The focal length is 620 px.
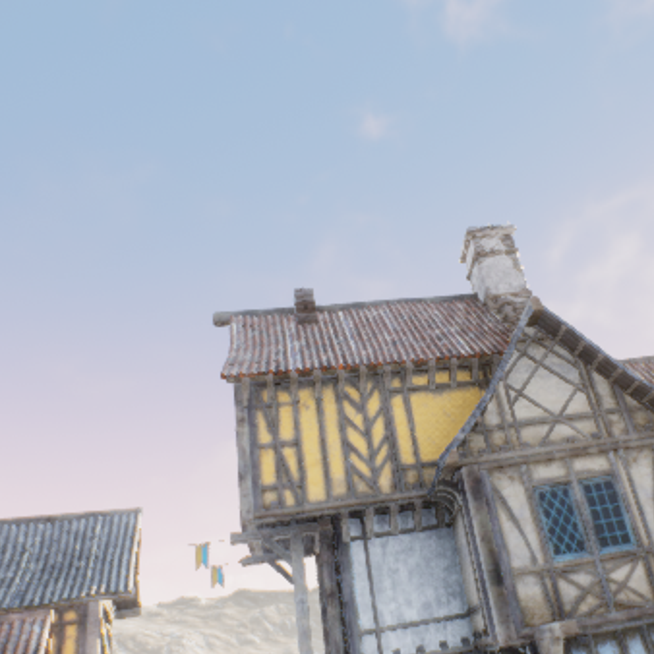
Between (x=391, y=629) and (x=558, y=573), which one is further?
(x=391, y=629)

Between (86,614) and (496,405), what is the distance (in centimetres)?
1347

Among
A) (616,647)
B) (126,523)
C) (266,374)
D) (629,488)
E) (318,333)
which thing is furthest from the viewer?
(126,523)

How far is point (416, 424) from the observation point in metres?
13.5

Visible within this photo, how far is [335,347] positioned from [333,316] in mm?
2187

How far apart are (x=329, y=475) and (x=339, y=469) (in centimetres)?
24

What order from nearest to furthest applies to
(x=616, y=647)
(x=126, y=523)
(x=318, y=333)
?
(x=616, y=647) → (x=318, y=333) → (x=126, y=523)

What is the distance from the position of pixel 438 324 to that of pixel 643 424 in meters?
5.83

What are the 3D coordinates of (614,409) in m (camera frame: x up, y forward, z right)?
(-1.68, 11.57, 5.72)

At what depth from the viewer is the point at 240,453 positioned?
42.9 ft

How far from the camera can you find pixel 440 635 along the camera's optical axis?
11.8 metres

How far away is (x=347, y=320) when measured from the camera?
16413 mm

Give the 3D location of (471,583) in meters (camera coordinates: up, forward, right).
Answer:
(-5.01, 11.50, 2.84)

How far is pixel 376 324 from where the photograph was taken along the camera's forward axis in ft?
52.8

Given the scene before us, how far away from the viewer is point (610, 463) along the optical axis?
36.3ft

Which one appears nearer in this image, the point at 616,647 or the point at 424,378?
the point at 616,647

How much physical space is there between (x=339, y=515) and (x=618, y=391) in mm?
6269

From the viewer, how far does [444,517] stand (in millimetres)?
12867

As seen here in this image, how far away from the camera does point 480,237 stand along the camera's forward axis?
17.7 meters

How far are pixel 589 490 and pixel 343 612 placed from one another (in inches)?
219

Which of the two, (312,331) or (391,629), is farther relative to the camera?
(312,331)

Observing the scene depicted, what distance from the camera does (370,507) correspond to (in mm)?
12630

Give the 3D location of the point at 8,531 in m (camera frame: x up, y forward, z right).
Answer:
(-6.51, 20.41, -9.74)
